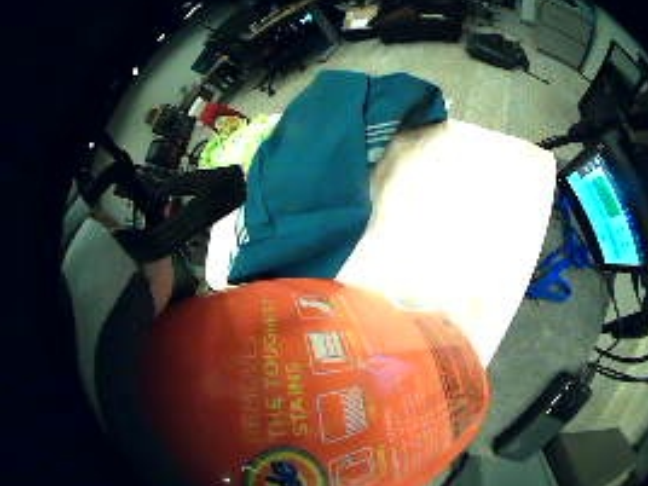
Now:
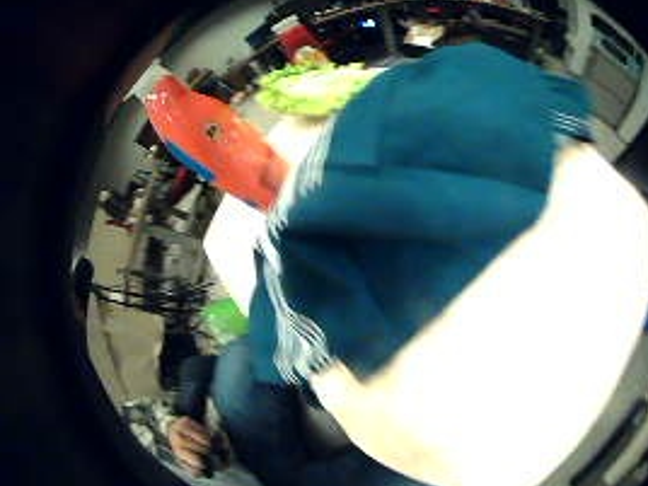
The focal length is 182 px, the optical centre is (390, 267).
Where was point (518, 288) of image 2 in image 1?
[376, 289]
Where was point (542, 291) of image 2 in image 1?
[397, 289]
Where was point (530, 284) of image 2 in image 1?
[385, 285]
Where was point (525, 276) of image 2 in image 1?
[381, 280]
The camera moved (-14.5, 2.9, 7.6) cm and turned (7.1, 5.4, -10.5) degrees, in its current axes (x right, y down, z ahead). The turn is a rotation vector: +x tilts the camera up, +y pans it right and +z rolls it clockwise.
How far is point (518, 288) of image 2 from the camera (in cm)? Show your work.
In image 1: (376, 289)
Lens distortion: too large to triangulate
Depth by eye ≈ 12.8 cm
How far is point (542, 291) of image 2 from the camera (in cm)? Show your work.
In image 1: (397, 289)
Lens distortion: too large to triangulate
Depth by eye ≈ 12.4 cm
